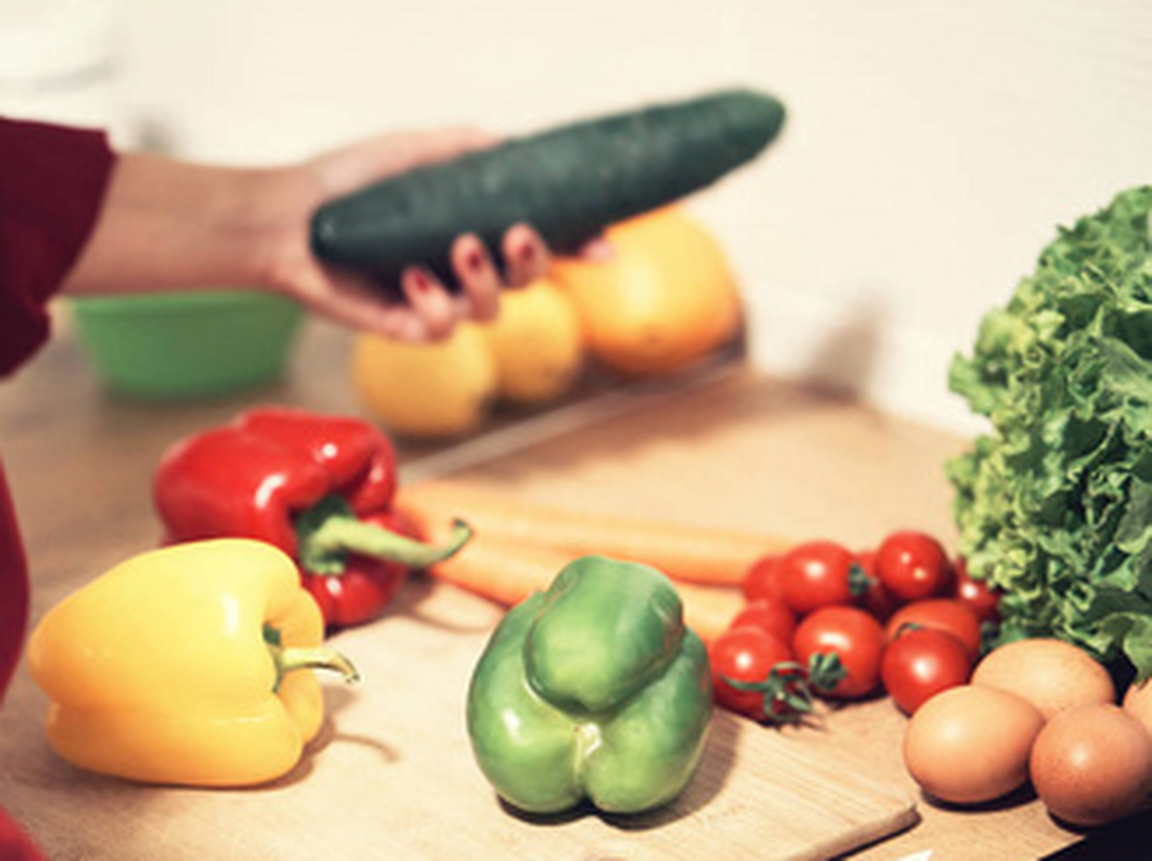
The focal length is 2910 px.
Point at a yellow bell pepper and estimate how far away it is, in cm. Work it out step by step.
Pixel: (187, 666)
Edges: (40, 684), (341, 656)
Span in the image = √((341 - 40)² + (684 - 656)²) = 302 px
Real span ≈ 12.0 cm
Depth = focal length · real span / span in the image = 2910 · 12.0 / 302 = 115.6 cm
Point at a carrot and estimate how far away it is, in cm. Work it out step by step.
Pixel: (597, 533)
Edges: (397, 498), (786, 547)
Span in the image = √((786 - 397)² + (547 - 498)²) = 392 px
Real span ≈ 17.7 cm
Depth = focal length · real span / span in the image = 2910 · 17.7 / 392 = 131.4 cm
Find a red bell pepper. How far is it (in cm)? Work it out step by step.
Pixel: (302, 502)
Edges: (169, 449), (446, 558)
Span in the image = √((446 - 169)² + (558 - 449)²) = 298 px
Real span ≈ 12.9 cm
Depth = focal length · real span / span in the image = 2910 · 12.9 / 298 = 126.0 cm
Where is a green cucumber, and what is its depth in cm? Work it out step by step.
Pixel: (547, 183)
Edges: (313, 246), (782, 117)
Span in the image = √((782 - 313)² + (246 - 117)²) = 486 px
Real span ≈ 22.4 cm
Depth = focal length · real span / span in the image = 2910 · 22.4 / 486 = 134.1 cm
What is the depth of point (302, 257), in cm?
139.7
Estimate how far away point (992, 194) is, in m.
1.36
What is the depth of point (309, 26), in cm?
175.3
